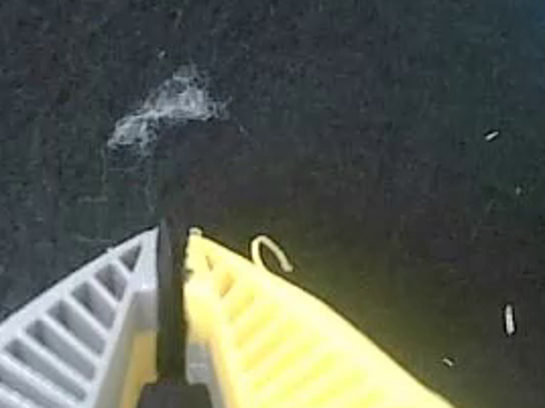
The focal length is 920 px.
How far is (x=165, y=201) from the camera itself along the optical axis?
0.179 meters

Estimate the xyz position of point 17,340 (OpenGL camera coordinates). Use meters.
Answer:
(-0.031, -0.016, -0.113)

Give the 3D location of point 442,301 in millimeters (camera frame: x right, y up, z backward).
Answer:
(33, -19, -181)

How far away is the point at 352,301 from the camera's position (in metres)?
0.180

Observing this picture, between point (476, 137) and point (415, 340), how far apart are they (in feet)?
0.136

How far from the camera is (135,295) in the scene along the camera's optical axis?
12.8cm

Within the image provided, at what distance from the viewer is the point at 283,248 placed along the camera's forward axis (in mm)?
179

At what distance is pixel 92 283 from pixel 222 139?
0.059 meters

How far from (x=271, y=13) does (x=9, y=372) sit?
99 mm

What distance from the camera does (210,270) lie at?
13.7 centimetres

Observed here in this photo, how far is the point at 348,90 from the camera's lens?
183mm

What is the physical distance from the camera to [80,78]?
17.9cm

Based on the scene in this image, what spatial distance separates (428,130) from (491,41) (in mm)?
23

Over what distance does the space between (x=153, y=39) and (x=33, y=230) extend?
0.044m

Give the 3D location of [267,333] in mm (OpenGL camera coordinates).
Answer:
(-1, -16, -119)

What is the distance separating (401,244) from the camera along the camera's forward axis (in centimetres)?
18.1

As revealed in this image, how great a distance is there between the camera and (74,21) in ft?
0.590
